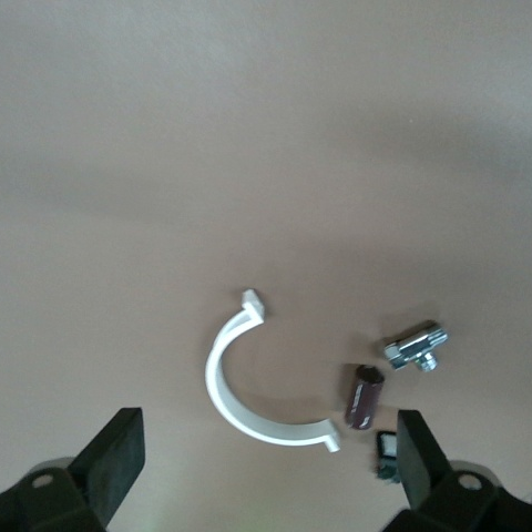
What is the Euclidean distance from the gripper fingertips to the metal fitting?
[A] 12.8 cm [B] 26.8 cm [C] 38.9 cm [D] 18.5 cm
[B] 26.8 cm
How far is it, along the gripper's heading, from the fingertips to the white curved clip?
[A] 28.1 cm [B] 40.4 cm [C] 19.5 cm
[A] 28.1 cm
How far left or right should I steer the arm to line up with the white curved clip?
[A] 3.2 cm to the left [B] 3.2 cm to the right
[A] 3.2 cm to the left
